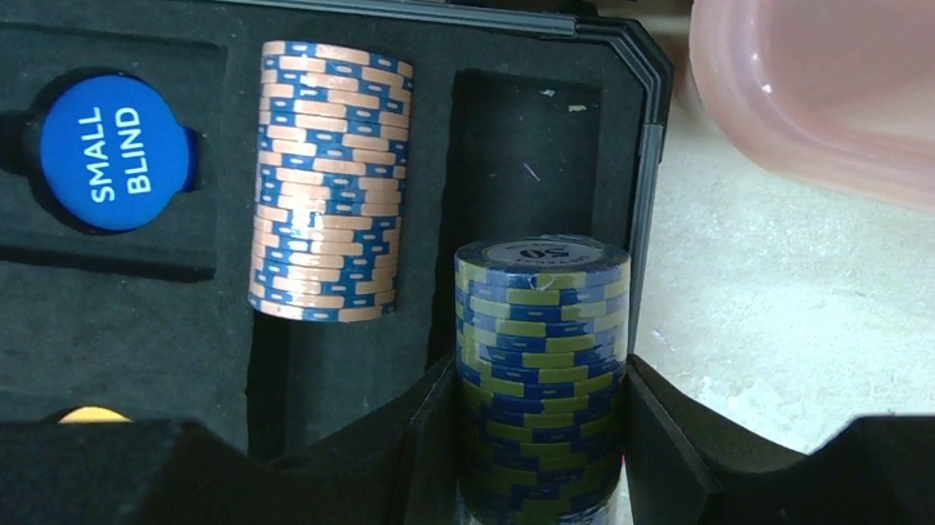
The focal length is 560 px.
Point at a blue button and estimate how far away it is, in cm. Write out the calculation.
Location: (114, 138)
Edges: (59, 98), (166, 204)
Span in pixels = √((166 − 59)² + (204 − 98)²) = 151 px
Physical span ≈ 4.6 cm
Distance = focal length × physical span / span in pixels = 560 × 4.6 / 151 = 17.1 cm
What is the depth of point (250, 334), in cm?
15.9
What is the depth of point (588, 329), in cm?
10.5
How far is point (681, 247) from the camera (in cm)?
20.5
